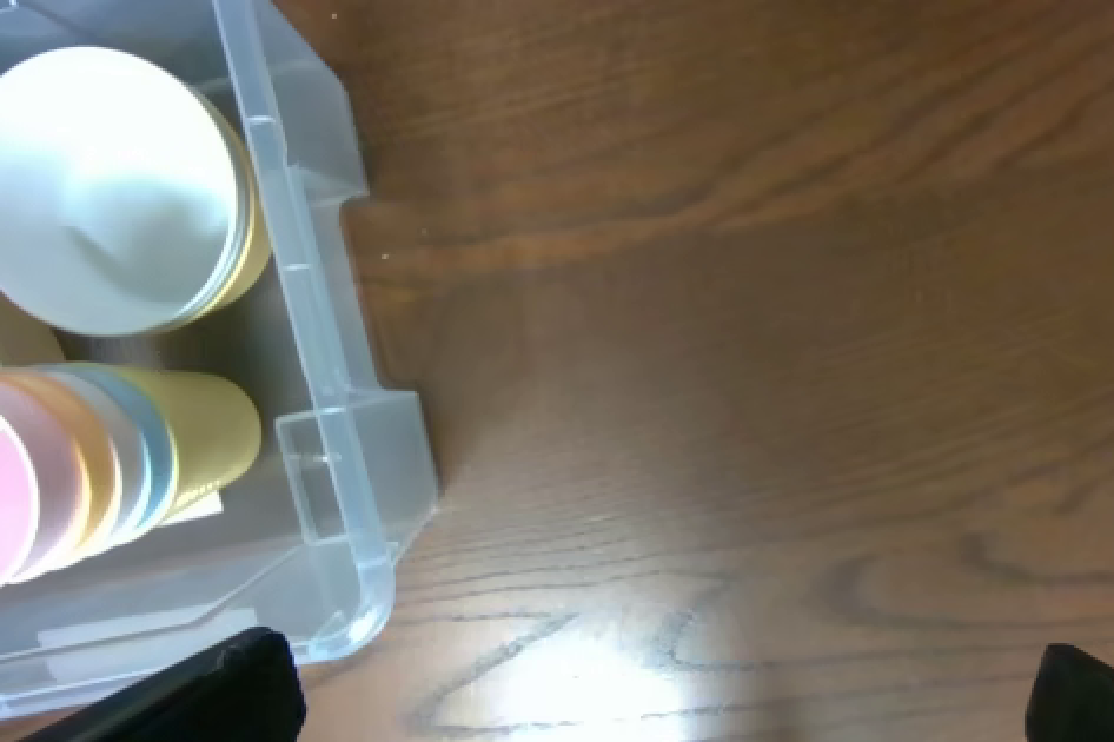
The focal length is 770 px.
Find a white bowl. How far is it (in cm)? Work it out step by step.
Location: (97, 177)
Edge pixels: (100, 48), (100, 335)
Size in the image = 335 - 48 = 287 px
True size ≈ 11.6 cm
Distance from the camera = focal length × true size / size in the image = 770 × 11.6 / 287 = 31.1 cm
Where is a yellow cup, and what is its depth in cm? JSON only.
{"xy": [206, 408], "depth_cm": 34.6}
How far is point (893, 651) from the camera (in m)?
0.409
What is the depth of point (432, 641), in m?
0.417
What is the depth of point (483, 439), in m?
0.403
